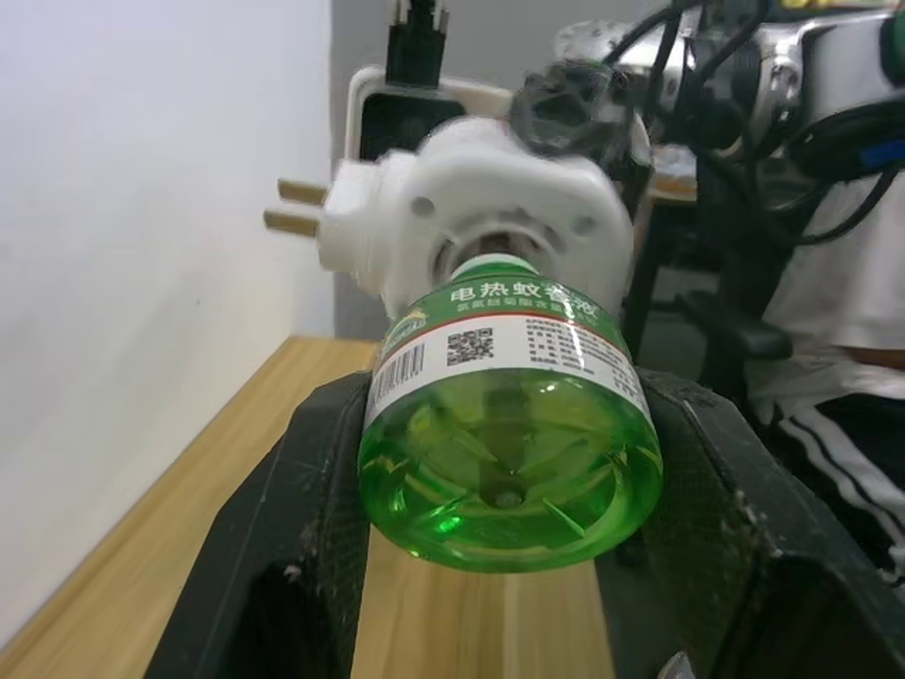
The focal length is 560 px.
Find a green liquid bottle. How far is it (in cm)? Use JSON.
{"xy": [511, 453], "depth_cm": 7.6}
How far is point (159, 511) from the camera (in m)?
0.345
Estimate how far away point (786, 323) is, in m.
0.903
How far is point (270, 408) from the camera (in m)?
0.468
